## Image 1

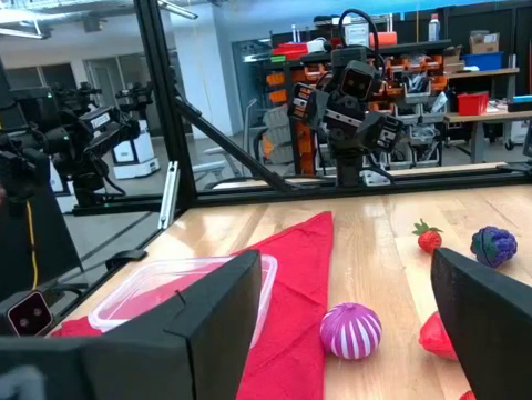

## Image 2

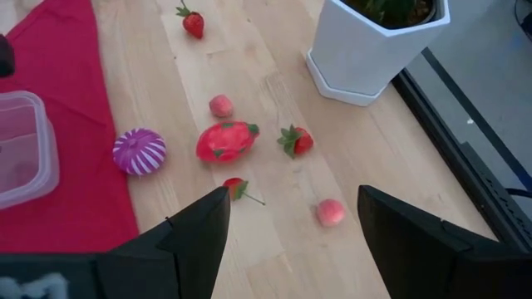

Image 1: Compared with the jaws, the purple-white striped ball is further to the right in the image.
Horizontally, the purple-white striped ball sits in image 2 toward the left.
